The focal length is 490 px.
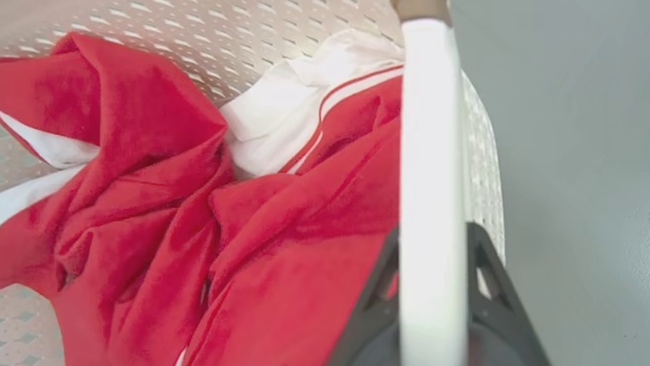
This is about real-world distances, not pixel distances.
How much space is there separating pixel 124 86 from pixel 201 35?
39mm

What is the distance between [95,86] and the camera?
23.0 centimetres

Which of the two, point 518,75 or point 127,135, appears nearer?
point 127,135

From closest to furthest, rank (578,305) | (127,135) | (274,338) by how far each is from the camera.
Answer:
1. (274,338)
2. (127,135)
3. (578,305)

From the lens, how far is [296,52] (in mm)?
219

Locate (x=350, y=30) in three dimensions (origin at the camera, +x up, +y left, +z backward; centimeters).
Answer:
(6.0, -1.0, -19.2)

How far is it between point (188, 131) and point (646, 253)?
0.33 m

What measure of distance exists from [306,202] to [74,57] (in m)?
0.12

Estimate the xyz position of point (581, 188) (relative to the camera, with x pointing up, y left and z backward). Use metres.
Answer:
(-0.004, -0.208, -0.362)

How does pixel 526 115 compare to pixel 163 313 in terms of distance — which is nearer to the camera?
pixel 163 313

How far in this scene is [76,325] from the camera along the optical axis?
0.801 ft

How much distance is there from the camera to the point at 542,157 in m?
0.38

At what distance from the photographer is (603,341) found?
0.34 meters

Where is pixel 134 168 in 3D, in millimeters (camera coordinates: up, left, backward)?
(7, 88, -246)

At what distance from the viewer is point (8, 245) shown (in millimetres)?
251

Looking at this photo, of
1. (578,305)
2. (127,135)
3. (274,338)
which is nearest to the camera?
(274,338)

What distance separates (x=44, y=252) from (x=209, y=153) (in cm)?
9.0

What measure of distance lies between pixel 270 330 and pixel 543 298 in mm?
264

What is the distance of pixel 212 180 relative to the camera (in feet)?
0.82

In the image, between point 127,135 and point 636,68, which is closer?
point 127,135

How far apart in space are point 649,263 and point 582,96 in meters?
0.14

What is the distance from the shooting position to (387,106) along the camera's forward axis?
7.29 inches

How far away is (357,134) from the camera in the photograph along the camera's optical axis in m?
0.20
